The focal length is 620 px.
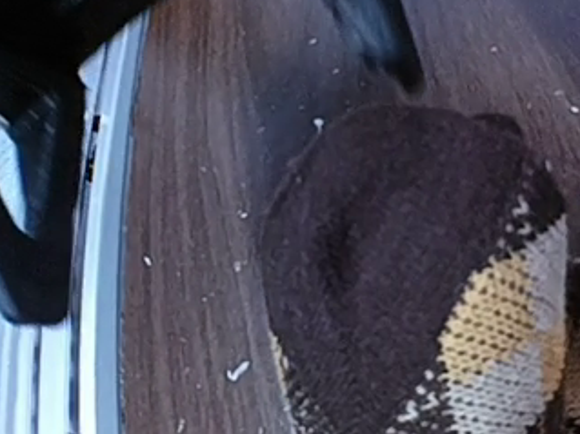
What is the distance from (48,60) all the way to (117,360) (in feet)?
0.345

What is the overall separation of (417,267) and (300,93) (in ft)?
0.416

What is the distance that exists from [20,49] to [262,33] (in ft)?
0.370

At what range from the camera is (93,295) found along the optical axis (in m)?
0.226

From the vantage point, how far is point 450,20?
16.8 centimetres

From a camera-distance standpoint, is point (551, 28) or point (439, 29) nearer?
point (551, 28)

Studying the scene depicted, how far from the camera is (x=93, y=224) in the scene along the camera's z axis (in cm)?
24.6

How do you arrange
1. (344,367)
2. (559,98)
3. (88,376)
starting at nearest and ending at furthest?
(344,367) < (559,98) < (88,376)

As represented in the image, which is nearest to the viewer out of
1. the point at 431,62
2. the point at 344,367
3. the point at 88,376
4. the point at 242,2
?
the point at 344,367

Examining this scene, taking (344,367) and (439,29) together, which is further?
(439,29)

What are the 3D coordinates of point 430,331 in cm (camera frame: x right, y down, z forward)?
(1.7, 1.5, 7.6)

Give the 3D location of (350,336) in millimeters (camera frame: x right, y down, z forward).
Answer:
(8, 16, 82)

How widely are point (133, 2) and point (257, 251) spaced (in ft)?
0.255

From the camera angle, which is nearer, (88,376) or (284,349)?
(284,349)

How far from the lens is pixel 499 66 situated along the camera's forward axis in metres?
0.150

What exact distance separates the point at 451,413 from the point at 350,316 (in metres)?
0.019

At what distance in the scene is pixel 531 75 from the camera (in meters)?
0.143

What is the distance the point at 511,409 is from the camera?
2.88 inches

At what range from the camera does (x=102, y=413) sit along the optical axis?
196mm

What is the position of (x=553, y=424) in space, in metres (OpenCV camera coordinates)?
(0.036, 0.029, 0.077)

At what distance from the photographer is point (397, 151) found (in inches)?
3.44

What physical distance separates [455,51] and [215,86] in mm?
102

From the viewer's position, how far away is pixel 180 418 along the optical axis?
0.564 ft
